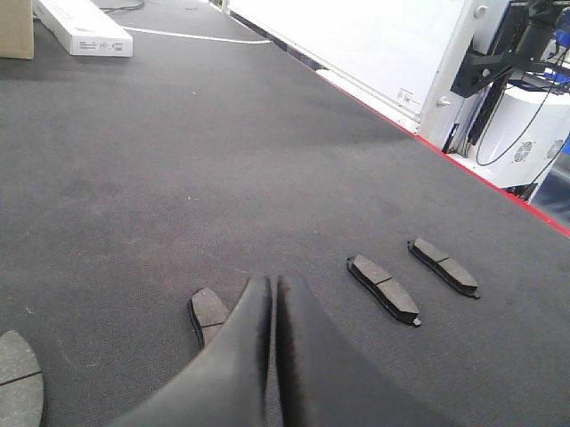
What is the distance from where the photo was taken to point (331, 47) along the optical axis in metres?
1.324

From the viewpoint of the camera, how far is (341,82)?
1282 millimetres

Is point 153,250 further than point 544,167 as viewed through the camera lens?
No

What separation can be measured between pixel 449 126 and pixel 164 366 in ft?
4.925

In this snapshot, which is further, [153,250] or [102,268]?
[153,250]

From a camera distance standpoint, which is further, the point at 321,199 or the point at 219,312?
the point at 321,199

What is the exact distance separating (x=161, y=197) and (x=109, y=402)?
294mm

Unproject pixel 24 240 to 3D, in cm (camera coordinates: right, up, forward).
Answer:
(-25.9, -4.8, 46.3)

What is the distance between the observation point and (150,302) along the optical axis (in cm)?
43.1

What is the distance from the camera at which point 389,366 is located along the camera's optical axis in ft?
1.414

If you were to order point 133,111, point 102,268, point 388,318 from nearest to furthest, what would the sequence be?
point 102,268
point 388,318
point 133,111

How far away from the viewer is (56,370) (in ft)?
1.156

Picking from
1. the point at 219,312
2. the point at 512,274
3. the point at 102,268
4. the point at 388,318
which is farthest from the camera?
the point at 512,274

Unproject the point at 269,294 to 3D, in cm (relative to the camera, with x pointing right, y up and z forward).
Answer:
(-0.1, -2.6, 11.4)

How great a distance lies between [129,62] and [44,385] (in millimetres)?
837

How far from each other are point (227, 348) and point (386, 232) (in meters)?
0.579

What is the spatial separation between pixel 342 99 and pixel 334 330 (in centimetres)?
111.4

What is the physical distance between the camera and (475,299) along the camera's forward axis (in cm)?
55.2

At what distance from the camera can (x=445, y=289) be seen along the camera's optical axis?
0.555 metres

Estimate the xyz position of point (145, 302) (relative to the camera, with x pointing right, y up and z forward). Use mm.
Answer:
(-123, -105, 429)

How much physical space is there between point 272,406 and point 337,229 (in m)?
0.315

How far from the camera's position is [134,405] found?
342mm

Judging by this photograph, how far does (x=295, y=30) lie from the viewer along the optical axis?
1.481 m
